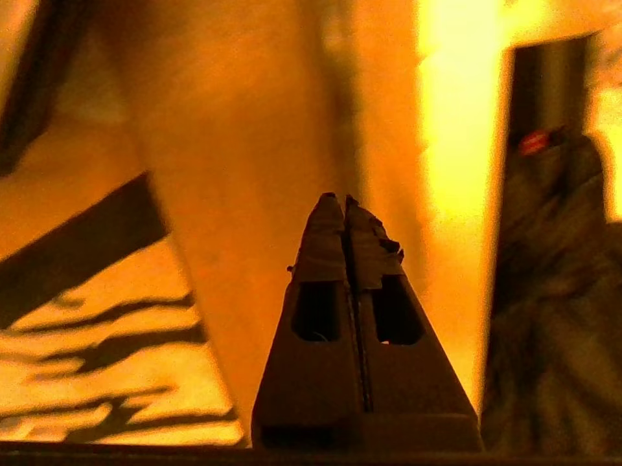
Need to know the nearer one: the point at (78,305) or the point at (159,26). Return JSON.

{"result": "point at (159,26)"}

Camera distance of the point at (227,62) in m? Return JSON.

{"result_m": 0.49}

Depth to the point at (152,419), please. Report lengths in m. Return JSON.

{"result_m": 0.69}

camera to the point at (243,33) distance pls
Report lengths in m. Return JSON.

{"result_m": 0.48}

How much distance separates the camera from the point at (205,331) in m? Return JSON.

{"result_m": 0.64}

How far does the point at (219,390) lie from the point of view of this shot in m? Return JSON.

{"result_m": 0.69}

